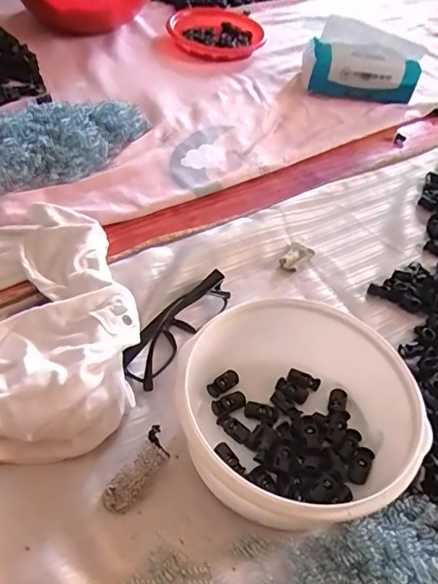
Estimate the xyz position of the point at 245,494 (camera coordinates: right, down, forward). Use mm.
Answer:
(16, 120, 282)

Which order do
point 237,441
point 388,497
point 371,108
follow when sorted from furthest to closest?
point 371,108
point 237,441
point 388,497

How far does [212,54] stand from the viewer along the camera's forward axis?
0.843m

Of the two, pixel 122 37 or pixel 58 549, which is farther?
pixel 122 37

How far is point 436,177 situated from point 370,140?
4.55 inches

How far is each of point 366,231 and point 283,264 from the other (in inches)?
4.91

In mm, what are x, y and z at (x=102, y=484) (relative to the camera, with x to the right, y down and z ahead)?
(-84, 138, 336)

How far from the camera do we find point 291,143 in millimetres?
674

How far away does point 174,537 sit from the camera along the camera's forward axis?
0.324 meters

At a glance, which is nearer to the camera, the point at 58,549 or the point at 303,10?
the point at 58,549

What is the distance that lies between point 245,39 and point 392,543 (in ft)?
2.699

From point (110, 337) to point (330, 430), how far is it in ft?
0.597

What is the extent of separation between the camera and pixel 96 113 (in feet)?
2.180

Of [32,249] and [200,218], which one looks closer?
[32,249]

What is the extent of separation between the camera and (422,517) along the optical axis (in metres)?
0.334

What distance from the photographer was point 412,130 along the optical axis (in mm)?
726

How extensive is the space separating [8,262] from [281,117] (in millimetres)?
434

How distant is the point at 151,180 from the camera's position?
591mm

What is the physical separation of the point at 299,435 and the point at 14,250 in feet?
1.101

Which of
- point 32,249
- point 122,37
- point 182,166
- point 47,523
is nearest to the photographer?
point 47,523

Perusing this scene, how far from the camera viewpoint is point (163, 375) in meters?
0.405

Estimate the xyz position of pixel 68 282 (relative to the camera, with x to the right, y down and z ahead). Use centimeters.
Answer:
(-13.6, -0.8, 43.0)

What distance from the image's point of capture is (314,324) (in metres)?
0.389
